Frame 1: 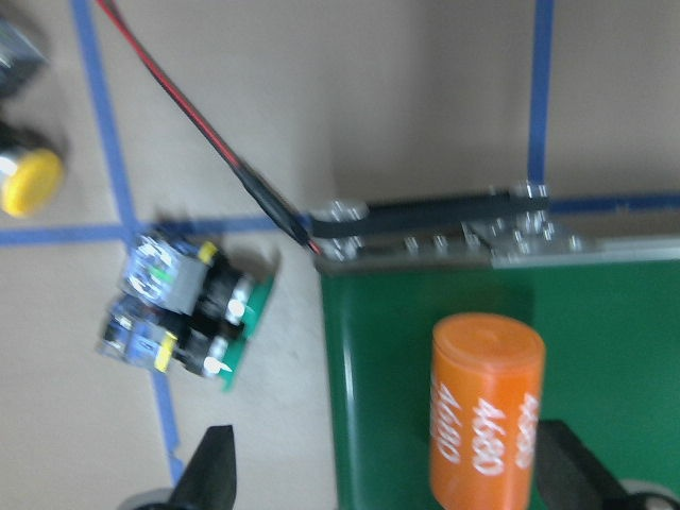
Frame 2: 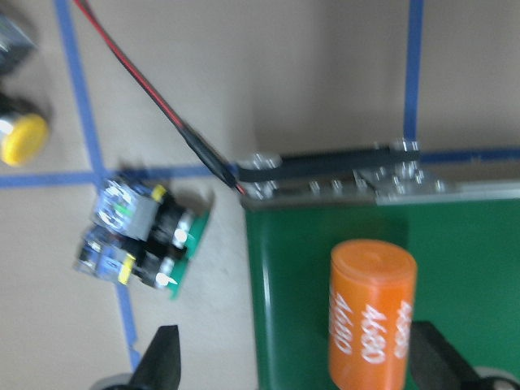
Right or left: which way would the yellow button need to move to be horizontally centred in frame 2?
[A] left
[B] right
B
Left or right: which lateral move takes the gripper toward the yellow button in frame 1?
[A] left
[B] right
A
